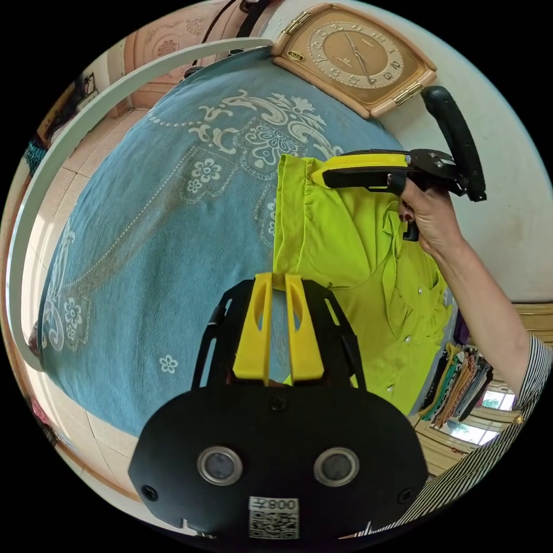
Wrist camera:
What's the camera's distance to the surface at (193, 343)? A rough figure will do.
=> 7in
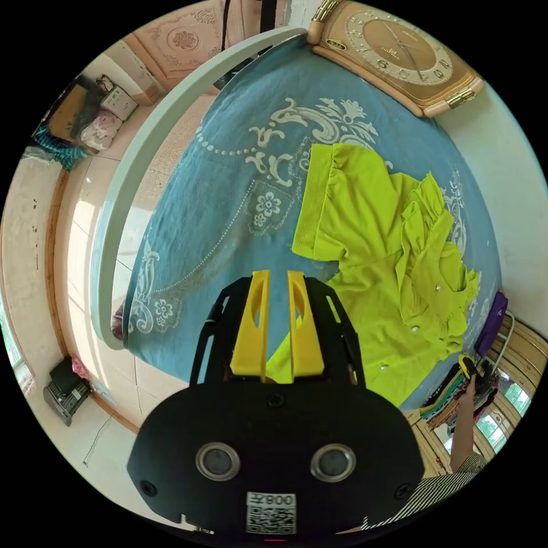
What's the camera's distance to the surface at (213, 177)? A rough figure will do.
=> 9in
